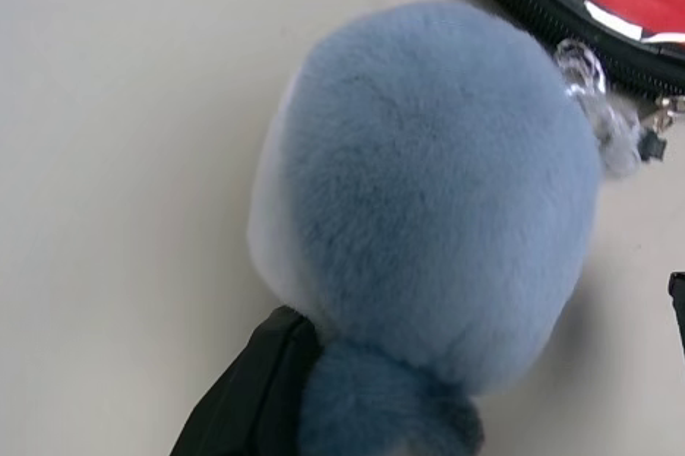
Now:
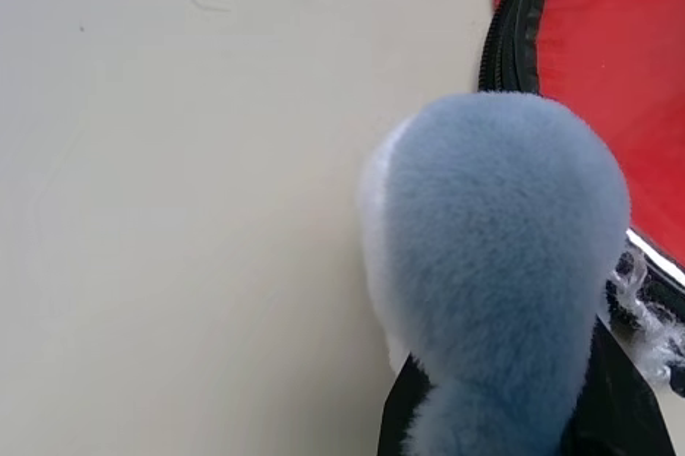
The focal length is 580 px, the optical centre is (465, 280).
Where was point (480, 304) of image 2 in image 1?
moved
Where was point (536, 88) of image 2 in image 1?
out of view
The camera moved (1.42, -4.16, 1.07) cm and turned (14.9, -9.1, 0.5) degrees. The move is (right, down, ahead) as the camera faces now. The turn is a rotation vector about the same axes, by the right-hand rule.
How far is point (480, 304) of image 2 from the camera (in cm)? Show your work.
Same point in image 1: it moved, so can't triangulate
Depth by eye ≈ 7.7 cm
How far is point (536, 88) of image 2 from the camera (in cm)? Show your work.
Same point in image 1: out of view, so can't triangulate
Depth by eye ≈ 17.0 cm
